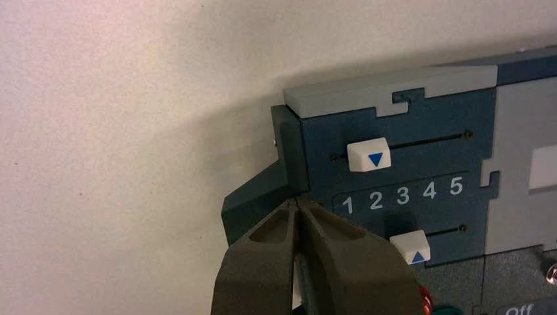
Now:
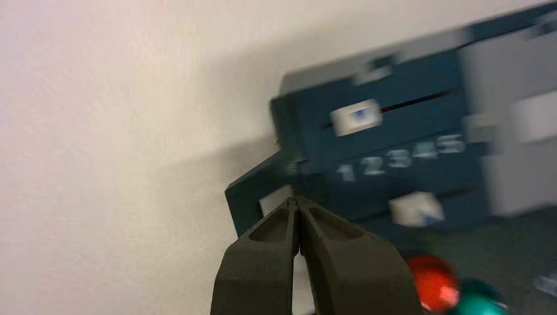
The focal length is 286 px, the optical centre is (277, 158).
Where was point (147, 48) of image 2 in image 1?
out of view
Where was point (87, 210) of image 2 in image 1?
out of view
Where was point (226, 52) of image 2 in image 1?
out of view
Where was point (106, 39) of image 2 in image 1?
out of view
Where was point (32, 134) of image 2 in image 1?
out of view
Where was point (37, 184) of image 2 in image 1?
out of view
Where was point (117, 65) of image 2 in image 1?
out of view
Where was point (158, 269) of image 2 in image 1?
[62, 144]
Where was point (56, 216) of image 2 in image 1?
out of view
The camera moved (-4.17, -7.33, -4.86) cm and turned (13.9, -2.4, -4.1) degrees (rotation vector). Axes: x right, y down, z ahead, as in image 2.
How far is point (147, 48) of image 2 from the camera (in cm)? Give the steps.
Match in image 1: out of view, so can't triangulate
Depth ≈ 25.4 cm
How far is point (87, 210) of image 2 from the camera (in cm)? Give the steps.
Match in image 1: out of view, so can't triangulate
Depth ≈ 26.0 cm
